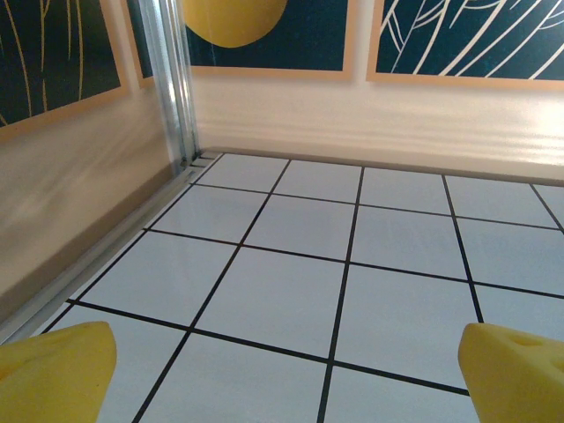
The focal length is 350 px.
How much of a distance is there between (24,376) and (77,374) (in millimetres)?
16

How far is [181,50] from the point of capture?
0.480 m

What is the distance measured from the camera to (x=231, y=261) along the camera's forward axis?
0.309 m

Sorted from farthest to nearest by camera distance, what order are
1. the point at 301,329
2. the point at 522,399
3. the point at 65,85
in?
the point at 65,85, the point at 301,329, the point at 522,399

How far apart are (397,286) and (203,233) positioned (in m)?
0.187

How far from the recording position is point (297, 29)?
439 mm

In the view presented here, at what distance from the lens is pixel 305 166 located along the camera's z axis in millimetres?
471

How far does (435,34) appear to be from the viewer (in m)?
0.403

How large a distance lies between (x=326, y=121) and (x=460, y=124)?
6.78 inches

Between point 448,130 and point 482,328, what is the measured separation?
1.390 ft

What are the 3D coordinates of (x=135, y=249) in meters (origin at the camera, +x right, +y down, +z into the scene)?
(-0.135, 0.034, 0.324)

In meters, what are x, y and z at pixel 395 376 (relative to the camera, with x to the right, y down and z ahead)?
(0.071, 0.101, 0.214)

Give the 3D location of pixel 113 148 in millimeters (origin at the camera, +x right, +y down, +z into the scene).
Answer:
(-204, -79, 423)

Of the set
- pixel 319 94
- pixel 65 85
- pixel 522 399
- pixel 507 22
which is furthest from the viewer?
pixel 319 94

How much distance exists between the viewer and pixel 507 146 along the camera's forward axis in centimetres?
44.0

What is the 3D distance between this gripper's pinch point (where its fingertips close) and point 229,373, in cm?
14.3

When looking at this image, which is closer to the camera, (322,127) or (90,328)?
(90,328)

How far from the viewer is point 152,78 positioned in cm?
47.8

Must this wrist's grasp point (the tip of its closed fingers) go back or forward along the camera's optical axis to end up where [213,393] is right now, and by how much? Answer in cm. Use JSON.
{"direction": "forward", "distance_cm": 11.2}

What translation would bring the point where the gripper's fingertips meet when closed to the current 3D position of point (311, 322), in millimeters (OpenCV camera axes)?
(21, 44, 156)

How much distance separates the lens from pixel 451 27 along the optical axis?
0.395 meters

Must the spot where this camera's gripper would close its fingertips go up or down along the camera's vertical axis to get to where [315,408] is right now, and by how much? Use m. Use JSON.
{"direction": "down", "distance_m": 0.077}

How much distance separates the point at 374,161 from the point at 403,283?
0.249 metres

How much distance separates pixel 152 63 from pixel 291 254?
13.34 inches

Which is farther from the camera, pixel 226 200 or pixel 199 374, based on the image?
pixel 226 200

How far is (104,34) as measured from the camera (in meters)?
0.388
